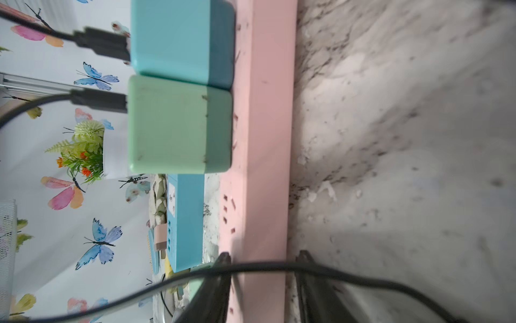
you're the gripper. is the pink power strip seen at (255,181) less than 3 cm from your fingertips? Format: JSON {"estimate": false}
